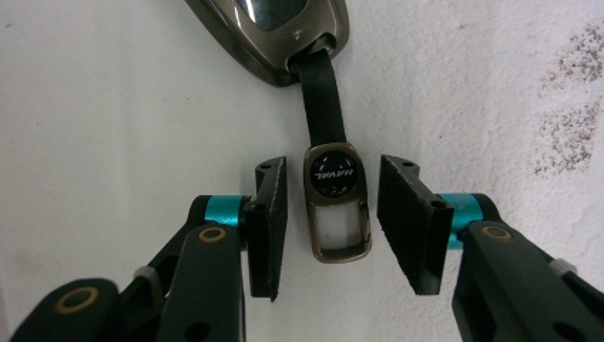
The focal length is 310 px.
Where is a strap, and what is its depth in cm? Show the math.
Pixel: (315, 70)
Edge pixels: (313, 53), (328, 141)
Apparent size = √((328 − 313)² + (141 − 53)²) = 89 px
Physical size ≈ 2.8 cm
Depth = focal length × physical size / apparent size = 310 × 2.8 / 89 = 9.8 cm
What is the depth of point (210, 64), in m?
0.106
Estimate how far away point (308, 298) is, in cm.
11.9
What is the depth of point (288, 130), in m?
0.110
